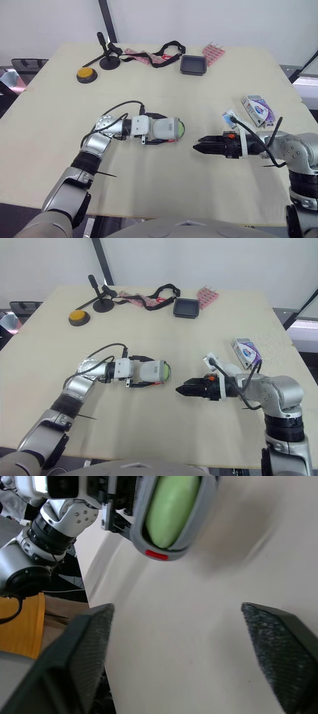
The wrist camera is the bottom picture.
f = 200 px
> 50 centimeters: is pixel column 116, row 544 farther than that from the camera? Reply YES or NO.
NO
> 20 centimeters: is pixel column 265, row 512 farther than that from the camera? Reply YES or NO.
NO
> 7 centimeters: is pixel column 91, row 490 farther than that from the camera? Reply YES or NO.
YES
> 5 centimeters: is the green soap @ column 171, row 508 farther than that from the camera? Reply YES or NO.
YES
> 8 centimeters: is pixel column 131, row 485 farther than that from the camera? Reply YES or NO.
YES
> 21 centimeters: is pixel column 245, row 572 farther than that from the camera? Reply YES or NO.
NO
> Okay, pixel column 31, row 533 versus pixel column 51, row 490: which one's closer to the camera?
pixel column 51, row 490
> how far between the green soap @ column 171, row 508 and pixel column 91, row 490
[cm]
10.6 centimeters
